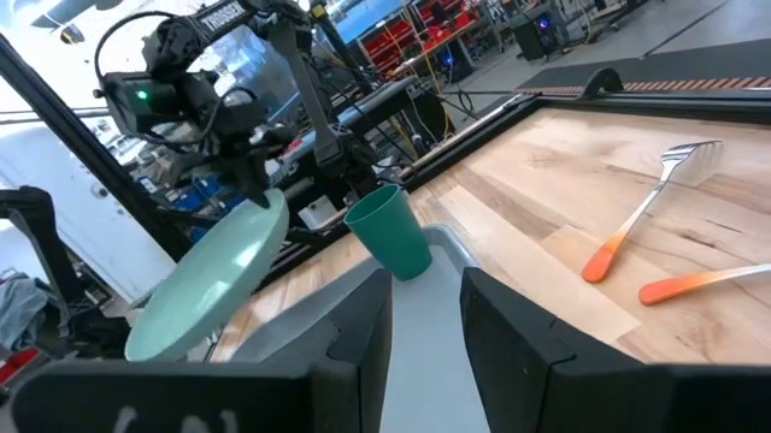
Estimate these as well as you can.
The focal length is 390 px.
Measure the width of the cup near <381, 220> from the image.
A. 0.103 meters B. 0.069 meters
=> B. 0.069 meters
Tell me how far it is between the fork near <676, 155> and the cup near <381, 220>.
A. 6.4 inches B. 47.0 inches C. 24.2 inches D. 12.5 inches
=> D. 12.5 inches
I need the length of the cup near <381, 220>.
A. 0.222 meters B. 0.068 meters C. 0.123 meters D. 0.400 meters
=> C. 0.123 meters
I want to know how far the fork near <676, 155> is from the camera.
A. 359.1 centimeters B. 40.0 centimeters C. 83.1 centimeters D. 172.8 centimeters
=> B. 40.0 centimeters
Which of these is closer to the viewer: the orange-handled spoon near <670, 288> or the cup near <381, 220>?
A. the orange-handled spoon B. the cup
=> A. the orange-handled spoon
